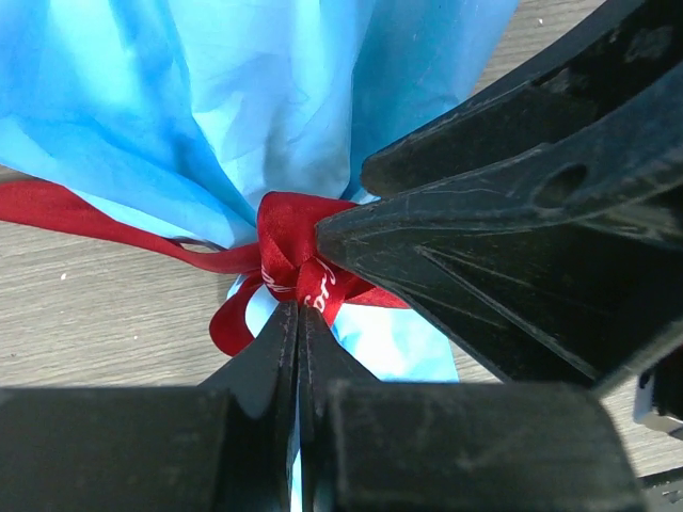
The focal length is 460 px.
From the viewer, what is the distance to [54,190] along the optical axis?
0.634ft

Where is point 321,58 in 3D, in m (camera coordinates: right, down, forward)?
(-0.005, -0.051, 0.119)

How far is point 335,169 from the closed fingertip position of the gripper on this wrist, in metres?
0.051

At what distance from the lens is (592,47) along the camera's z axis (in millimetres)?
97

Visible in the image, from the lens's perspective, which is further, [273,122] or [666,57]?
[273,122]

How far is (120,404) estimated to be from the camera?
32 millimetres

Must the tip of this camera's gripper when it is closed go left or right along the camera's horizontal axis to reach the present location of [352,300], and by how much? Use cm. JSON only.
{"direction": "right", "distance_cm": 1.9}

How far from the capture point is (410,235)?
0.109 meters

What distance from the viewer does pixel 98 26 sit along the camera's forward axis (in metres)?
0.130

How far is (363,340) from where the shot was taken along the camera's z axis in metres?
0.187

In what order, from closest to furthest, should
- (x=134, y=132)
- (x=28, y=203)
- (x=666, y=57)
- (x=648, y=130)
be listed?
(x=648, y=130) → (x=666, y=57) → (x=134, y=132) → (x=28, y=203)

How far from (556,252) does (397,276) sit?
43mm

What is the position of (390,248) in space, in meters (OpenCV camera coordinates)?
(0.012, -0.002, 0.118)

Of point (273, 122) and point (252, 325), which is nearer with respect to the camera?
point (273, 122)

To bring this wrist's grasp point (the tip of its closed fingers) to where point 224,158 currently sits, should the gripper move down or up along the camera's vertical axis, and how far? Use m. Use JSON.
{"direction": "up", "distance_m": 0.048}

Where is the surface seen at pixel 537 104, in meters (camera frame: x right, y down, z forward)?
(0.045, -0.035, 0.110)

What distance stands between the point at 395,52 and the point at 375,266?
0.275 feet

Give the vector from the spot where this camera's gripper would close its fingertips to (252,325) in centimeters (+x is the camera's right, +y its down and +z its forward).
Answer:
(-1.5, 0.5, 0.6)

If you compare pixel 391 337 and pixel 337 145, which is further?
pixel 391 337

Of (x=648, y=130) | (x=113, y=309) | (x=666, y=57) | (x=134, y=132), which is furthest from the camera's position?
(x=113, y=309)

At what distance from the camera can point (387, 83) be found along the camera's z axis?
0.170 metres

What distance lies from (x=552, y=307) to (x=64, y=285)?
0.209 meters

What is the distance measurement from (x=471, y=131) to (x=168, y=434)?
112mm

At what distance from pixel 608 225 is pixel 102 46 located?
0.142 metres

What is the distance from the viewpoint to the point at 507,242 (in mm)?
98

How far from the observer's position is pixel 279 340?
0.108 metres

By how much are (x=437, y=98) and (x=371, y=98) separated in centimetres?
2.6
